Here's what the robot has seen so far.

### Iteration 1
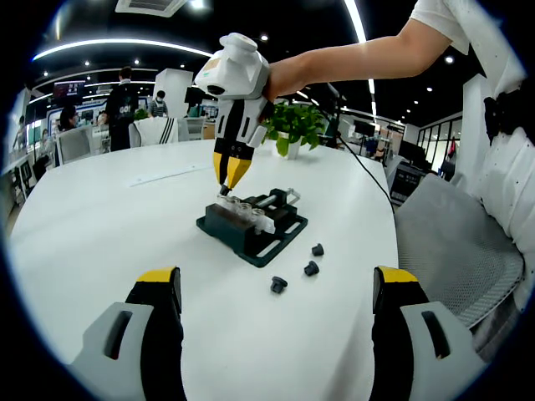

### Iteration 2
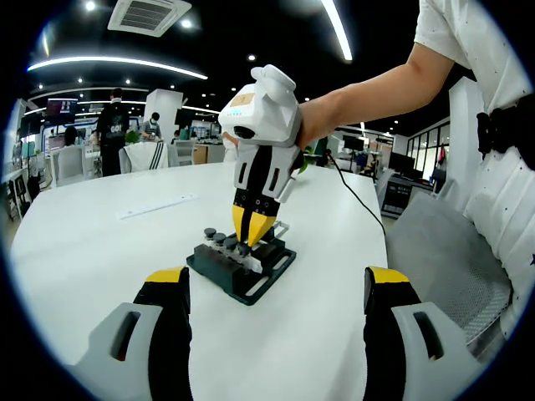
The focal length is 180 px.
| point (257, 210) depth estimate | 20.5 centimeters |
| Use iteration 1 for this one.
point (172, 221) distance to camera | 26.2 centimeters |
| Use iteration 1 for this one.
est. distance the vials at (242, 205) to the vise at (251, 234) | 4.8 centimeters |
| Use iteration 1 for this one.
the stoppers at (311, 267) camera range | 20.3 centimeters |
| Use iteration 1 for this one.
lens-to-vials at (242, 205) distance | 24.4 centimeters |
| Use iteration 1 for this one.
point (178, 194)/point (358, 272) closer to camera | point (358, 272) |
